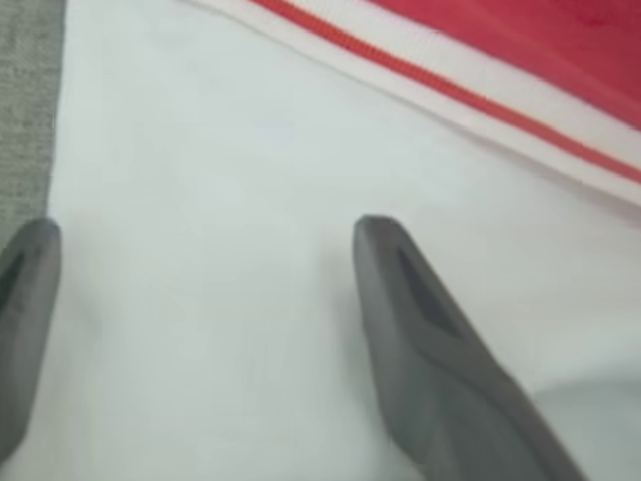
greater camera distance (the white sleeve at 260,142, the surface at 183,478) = white sleeve at 260,142
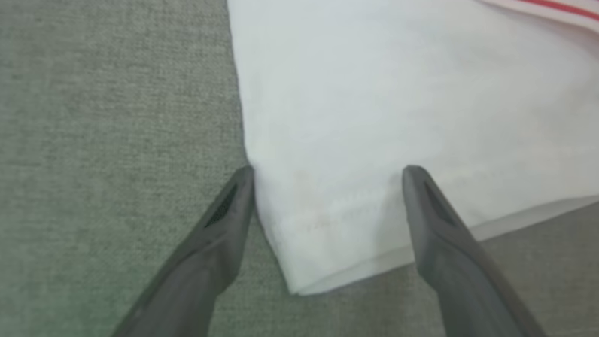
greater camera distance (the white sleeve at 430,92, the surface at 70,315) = white sleeve at 430,92
